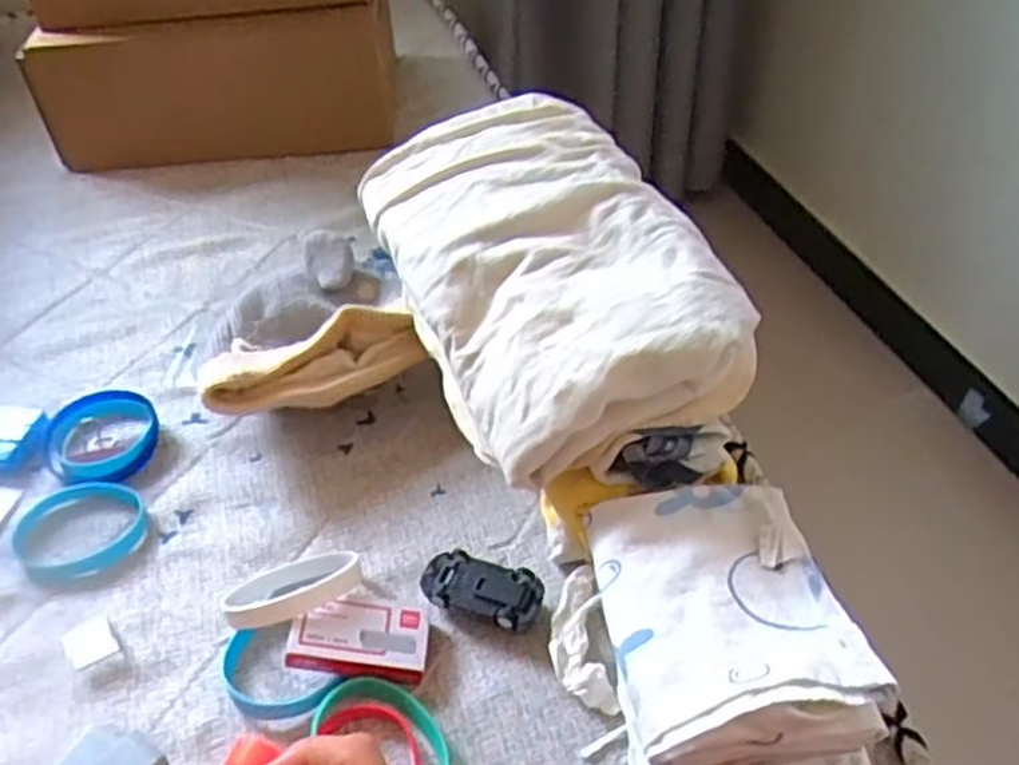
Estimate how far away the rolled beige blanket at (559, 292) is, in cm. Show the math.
Opposite edges: (449, 119), (607, 470)
Actual size: about 21.3 cm
Apparent size = sqrt((607 - 449)^2 + (470 - 119)^2) = 385 px
Focal length: about 870 px
Distance from the camera = focal length * actual size / apparent size = 870 * 21.3 / 385 = 48.1 cm
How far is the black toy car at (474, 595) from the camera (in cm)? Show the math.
Opposite edges: (425, 567), (541, 607)
Actual size: about 6.5 cm
Apparent size = sqrt((541 - 425)^2 + (607 - 567)^2) = 123 px
Distance from the camera = focal length * actual size / apparent size = 870 * 6.5 / 123 = 46.0 cm
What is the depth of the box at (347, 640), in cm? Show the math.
Opposite edges: (290, 629), (428, 648)
Actual size: about 7.0 cm
Apparent size = sqrt((428 - 290)^2 + (648 - 629)^2) = 139 px
Distance from the camera = focal length * actual size / apparent size = 870 * 7.0 / 139 = 43.8 cm
